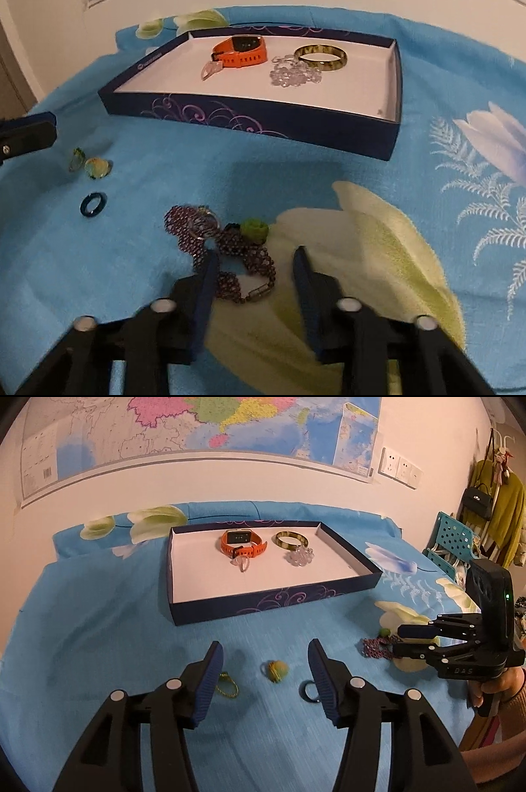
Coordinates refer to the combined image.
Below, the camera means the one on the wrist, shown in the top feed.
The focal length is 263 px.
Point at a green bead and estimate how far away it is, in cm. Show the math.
Pixel: (255, 230)
Edges: (240, 225), (268, 235)
Span in the image = √((268 - 240)² + (235 - 225)²) = 30 px
True span ≈ 1.5 cm
Depth = focal length × true span / span in the image = 263 × 1.5 / 30 = 13.2 cm
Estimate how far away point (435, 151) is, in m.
0.16
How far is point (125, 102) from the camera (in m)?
0.23
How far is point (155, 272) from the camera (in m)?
0.13
